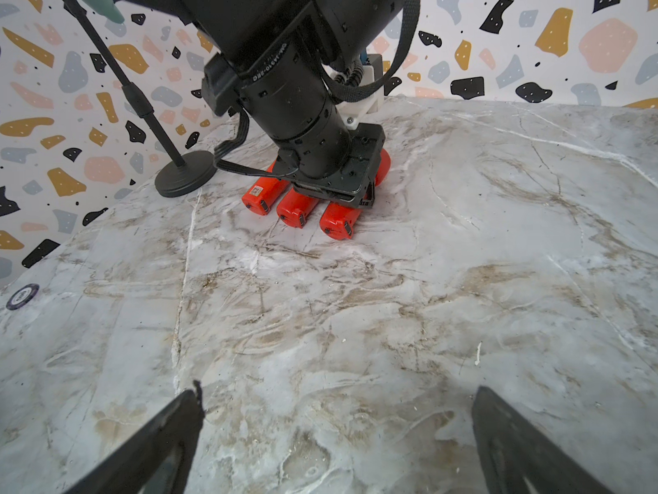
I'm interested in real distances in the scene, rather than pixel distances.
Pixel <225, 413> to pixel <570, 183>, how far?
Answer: 41.1 cm
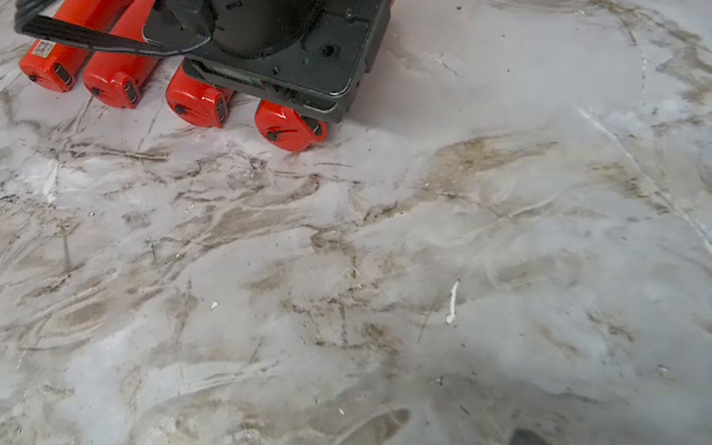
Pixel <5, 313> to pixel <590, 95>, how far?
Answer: 32.9 cm
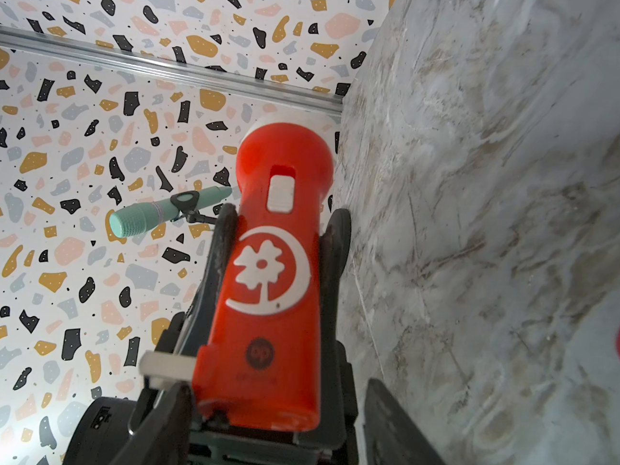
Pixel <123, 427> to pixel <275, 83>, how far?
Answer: 70.7 cm
